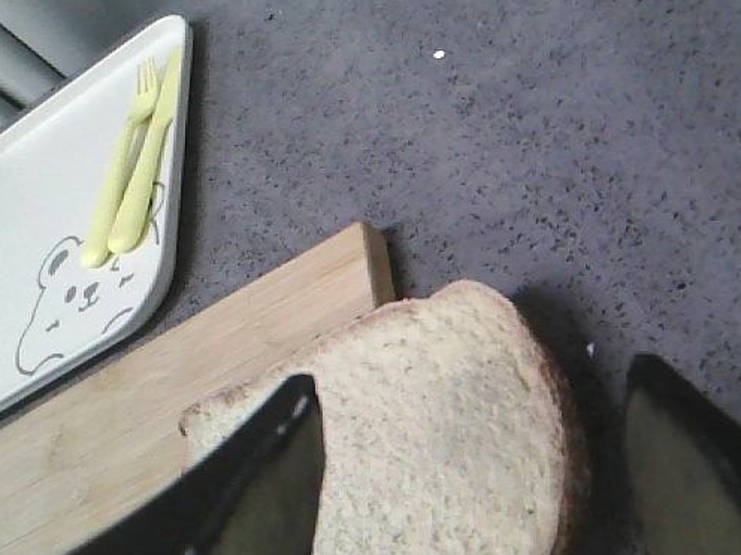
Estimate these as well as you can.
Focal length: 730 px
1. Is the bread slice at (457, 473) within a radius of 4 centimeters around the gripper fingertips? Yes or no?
no
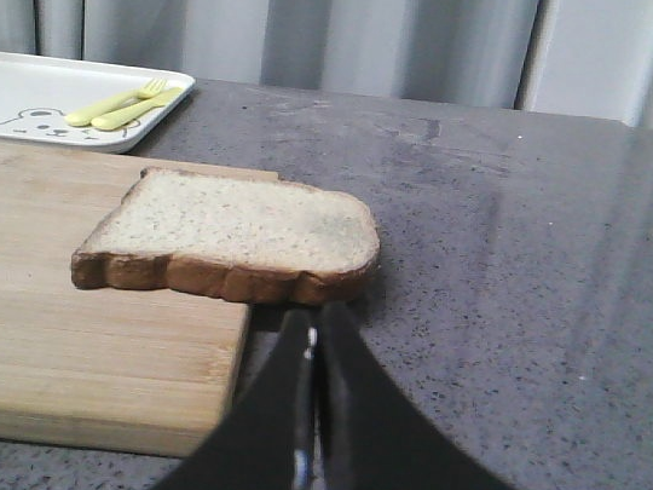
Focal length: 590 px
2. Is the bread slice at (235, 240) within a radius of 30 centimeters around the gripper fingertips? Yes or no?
yes
